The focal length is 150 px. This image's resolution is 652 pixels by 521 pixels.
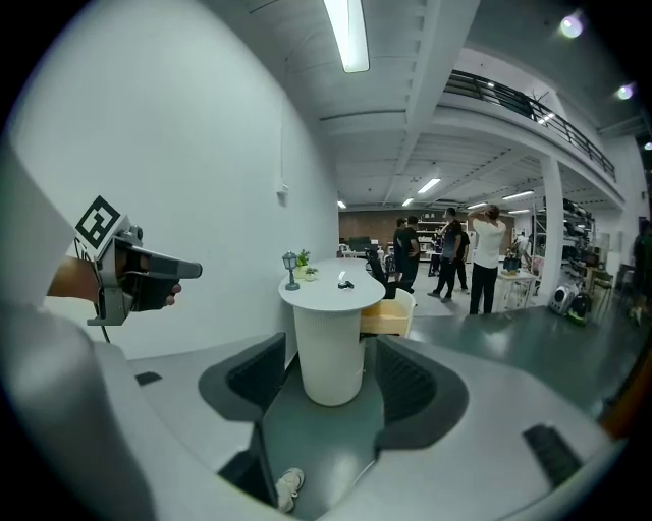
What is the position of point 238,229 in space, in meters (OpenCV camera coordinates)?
(-0.414, -0.144, 0.636)

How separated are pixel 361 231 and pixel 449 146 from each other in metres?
3.760

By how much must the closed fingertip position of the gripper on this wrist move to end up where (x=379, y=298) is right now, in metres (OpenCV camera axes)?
(0.216, 0.105, 0.512)

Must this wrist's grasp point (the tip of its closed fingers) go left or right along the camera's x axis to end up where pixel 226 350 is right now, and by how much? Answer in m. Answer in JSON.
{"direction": "left", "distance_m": 0.043}

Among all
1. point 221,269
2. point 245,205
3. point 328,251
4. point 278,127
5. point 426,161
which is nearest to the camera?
point 221,269

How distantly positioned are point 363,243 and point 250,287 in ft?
13.802

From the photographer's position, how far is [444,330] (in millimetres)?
1444

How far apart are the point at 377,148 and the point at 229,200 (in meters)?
2.853

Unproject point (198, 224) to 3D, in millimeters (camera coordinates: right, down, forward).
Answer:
(-468, -131, 442)

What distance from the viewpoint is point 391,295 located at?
7.176 ft

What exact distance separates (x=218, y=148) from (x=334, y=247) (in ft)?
7.092

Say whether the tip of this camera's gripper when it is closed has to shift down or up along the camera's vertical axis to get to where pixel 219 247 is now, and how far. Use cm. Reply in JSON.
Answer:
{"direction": "up", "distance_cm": 10.6}

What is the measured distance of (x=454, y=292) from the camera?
279.8cm

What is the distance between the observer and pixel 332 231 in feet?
7.829

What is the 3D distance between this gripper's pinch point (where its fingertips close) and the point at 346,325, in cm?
60.3

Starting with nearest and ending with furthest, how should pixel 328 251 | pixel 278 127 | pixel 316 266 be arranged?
pixel 278 127 < pixel 316 266 < pixel 328 251

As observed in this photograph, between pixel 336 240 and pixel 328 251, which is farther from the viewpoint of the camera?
pixel 336 240

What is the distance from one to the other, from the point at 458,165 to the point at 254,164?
3.984 meters

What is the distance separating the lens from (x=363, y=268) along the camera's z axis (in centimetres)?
118.6

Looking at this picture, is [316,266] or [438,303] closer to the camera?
[316,266]

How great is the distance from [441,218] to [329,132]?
494.6 centimetres

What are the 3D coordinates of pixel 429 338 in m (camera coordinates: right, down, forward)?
(1.055, 0.821, 1.363)

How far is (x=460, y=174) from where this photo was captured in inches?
109.95

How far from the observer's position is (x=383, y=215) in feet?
16.900

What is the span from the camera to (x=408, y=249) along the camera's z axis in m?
2.516

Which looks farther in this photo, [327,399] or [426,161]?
[426,161]

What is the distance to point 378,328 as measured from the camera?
2.303ft
